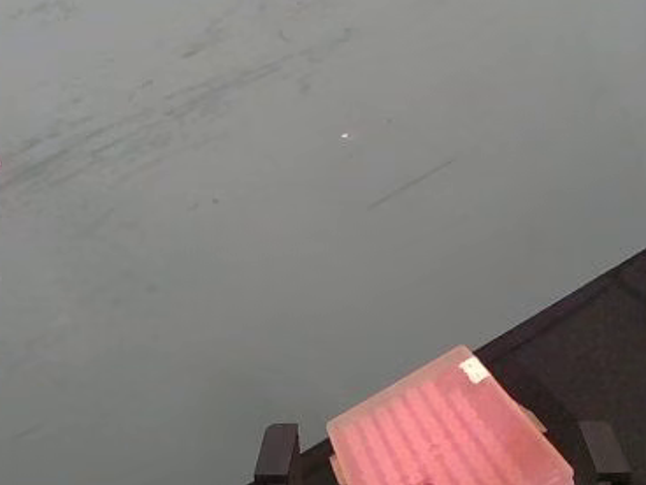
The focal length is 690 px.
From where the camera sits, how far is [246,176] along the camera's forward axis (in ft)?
2.378

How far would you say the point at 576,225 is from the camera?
84.0 cm

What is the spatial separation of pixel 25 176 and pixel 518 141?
1.704 ft

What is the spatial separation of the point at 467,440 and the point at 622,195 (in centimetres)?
65.7

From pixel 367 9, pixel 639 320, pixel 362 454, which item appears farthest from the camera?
pixel 367 9

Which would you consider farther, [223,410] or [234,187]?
[223,410]

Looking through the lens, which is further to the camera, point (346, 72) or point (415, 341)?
point (415, 341)

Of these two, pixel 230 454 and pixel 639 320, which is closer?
pixel 639 320

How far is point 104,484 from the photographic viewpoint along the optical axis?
31.10 inches

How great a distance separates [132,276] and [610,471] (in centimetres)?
62.8

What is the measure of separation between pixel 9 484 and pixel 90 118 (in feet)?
1.263

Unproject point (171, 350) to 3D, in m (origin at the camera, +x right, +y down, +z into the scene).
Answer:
(-0.157, 0.112, 0.761)

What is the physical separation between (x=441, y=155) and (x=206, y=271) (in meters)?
0.284

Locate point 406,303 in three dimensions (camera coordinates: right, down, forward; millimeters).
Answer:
(99, 70, 814)

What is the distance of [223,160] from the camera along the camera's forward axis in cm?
71.5

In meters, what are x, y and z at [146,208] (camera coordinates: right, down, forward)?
(-0.174, -0.035, 0.710)

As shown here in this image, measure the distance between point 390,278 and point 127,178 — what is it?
305 mm

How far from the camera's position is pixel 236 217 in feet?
2.411

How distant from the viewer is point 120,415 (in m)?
0.770

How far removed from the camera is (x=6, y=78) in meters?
0.648

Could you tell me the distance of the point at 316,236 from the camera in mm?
762

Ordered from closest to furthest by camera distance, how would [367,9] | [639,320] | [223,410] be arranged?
1. [639,320]
2. [367,9]
3. [223,410]

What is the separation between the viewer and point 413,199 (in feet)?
2.546
